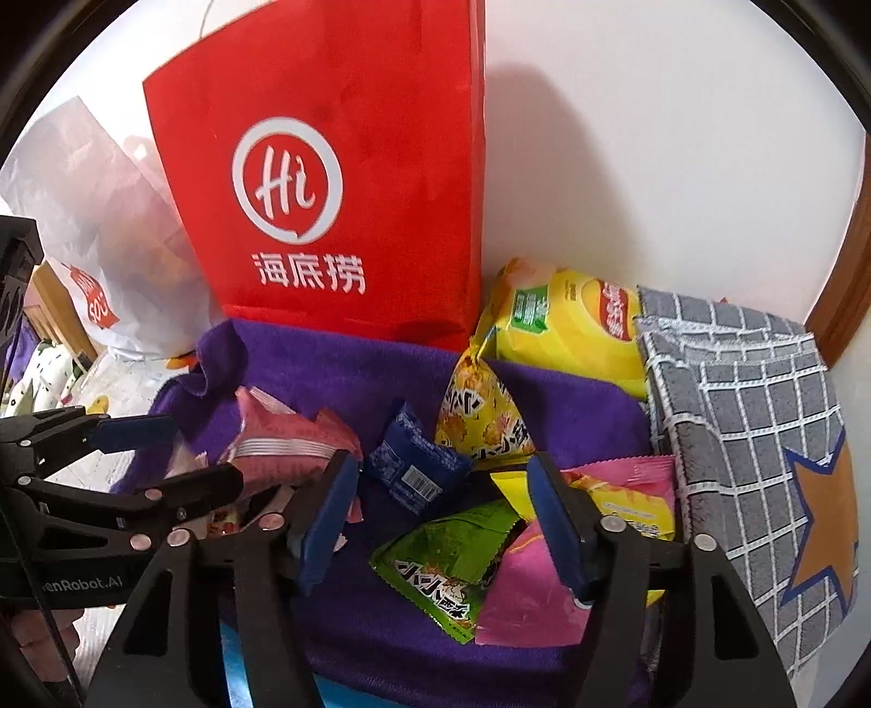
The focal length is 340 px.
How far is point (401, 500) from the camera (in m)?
0.184
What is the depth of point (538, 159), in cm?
22.9
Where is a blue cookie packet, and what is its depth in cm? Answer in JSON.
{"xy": [414, 463], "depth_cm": 18.3}
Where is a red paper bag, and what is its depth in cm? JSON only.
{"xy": [338, 180], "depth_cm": 15.3}
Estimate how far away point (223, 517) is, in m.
0.146
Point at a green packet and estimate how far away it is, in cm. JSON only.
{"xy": [447, 567], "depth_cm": 13.2}
